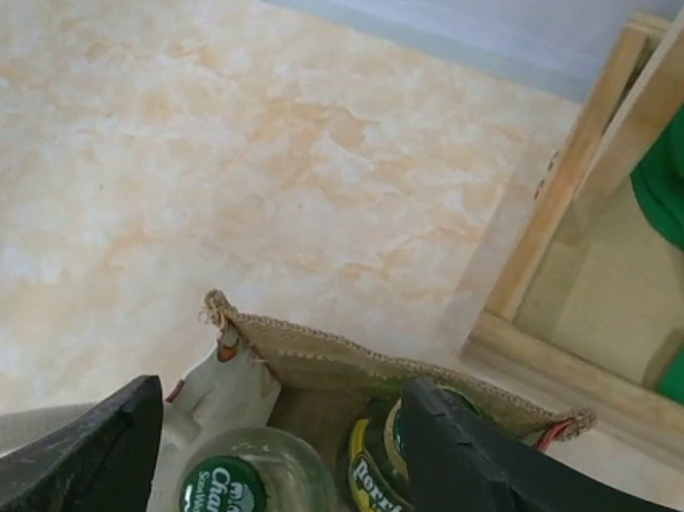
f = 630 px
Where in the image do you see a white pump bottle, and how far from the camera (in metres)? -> No white pump bottle in this image.
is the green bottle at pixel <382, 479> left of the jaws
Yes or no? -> No.
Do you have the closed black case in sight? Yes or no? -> No.
